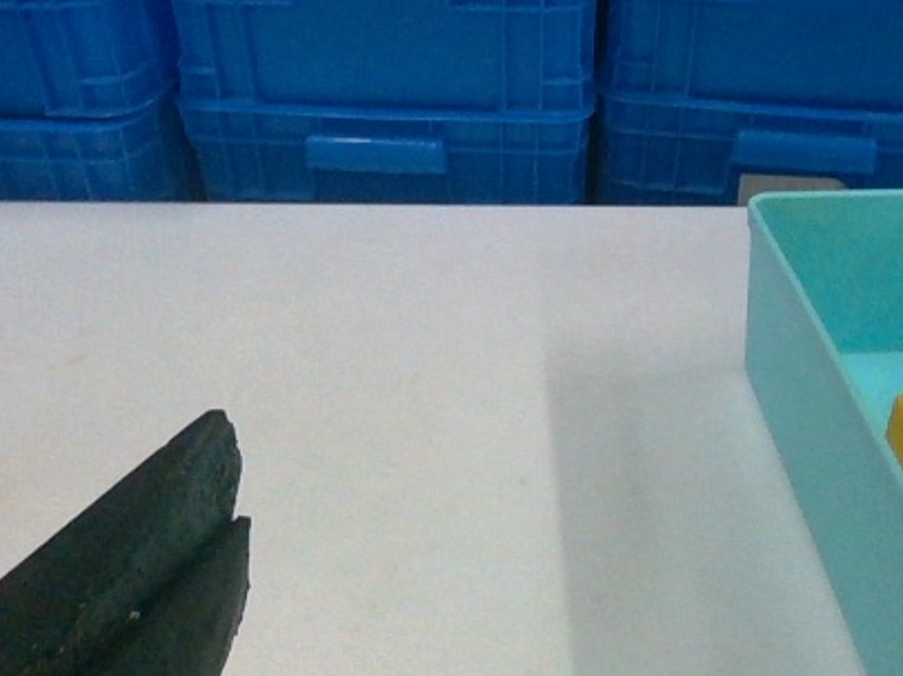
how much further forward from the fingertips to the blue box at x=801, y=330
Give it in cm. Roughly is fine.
23 cm
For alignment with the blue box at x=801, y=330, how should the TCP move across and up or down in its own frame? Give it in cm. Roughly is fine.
Right 10 cm, down 16 cm
